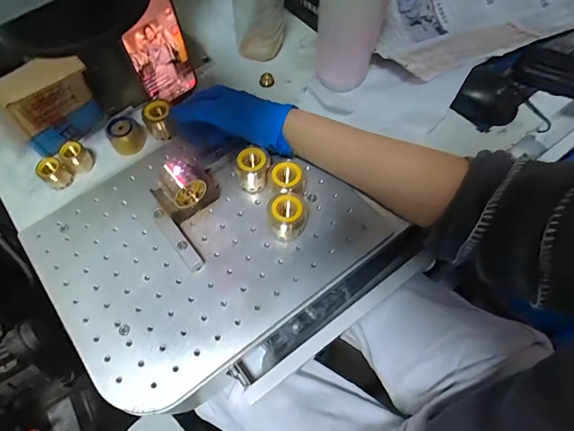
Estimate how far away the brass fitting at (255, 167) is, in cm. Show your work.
Opposite edges: (253, 146), (253, 194)
Actual size ≈ 5.5 cm
Size in the image = 194 - 146 = 48 px
Focal length ≈ 360 px
Depth = focal length × actual size / size in the image = 360 × 5.5 / 48 = 41.2 cm
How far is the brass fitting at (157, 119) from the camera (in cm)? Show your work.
Opposite edges: (157, 99), (157, 139)
Actual size ≈ 5.1 cm
Size in the image = 139 - 99 = 40 px
Depth = focal length × actual size / size in the image = 360 × 5.1 / 40 = 45.9 cm
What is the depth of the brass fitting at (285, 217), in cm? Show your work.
Opposite edges: (287, 193), (287, 241)
Actual size ≈ 5.2 cm
Size in the image = 241 - 193 = 48 px
Depth = focal length × actual size / size in the image = 360 × 5.2 / 48 = 39.0 cm
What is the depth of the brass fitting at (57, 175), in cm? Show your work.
Opposite edges: (39, 161), (70, 185)
Actual size ≈ 4.8 cm
Size in the image = √((70 - 39)² + (185 - 161)²) = 39 px
Depth = focal length × actual size / size in the image = 360 × 4.8 / 39 = 44.3 cm
